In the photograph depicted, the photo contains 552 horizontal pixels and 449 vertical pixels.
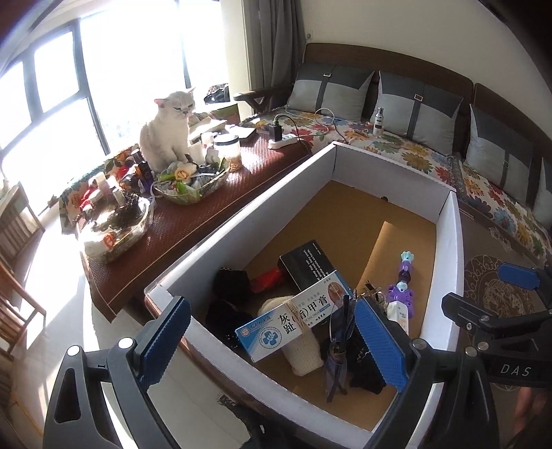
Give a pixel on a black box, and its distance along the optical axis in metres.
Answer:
[307, 266], 0.272 metres

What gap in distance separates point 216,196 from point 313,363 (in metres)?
0.52

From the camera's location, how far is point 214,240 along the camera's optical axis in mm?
253

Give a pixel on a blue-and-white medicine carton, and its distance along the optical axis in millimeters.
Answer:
(293, 321), 214 millimeters

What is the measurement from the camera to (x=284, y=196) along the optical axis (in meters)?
0.34

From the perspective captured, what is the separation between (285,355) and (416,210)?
416 mm

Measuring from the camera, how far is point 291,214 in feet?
1.31

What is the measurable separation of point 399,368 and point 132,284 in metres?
0.55

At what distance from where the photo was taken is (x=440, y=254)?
299 millimetres

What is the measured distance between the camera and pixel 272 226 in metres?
0.36

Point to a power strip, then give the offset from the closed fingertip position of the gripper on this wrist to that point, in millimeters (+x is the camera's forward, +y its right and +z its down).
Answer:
[283, 142], offset (676, 54, -433)

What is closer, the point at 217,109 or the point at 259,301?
the point at 259,301

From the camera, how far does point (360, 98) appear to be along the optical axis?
3.504 ft

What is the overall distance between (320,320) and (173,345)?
0.17 meters

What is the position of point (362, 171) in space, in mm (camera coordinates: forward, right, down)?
(440, 213, -158)

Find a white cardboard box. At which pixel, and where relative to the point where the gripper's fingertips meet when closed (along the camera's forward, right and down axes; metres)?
(246, 235), offset (0.169, -0.033, -0.041)

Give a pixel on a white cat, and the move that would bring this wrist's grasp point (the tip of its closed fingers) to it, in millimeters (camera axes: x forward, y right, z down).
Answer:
(169,131), offset (429, -320, -377)

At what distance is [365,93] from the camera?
3.454 ft

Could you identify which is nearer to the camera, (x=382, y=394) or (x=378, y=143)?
(x=382, y=394)

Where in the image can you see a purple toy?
(402,287)

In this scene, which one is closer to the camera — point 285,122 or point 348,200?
point 348,200

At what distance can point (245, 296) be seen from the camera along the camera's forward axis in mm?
274

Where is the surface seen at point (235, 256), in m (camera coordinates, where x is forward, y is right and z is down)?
(0.298, -0.050, 0.024)
